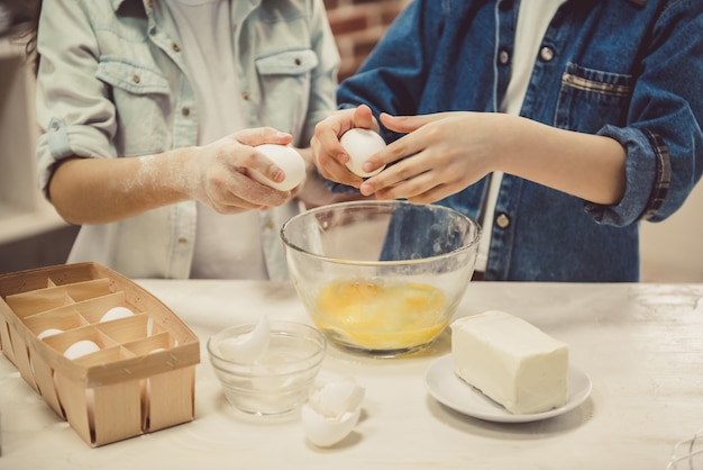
- Is the block of butter @ (510, 361)'s width bigger than 0.4 feet?
- Nope
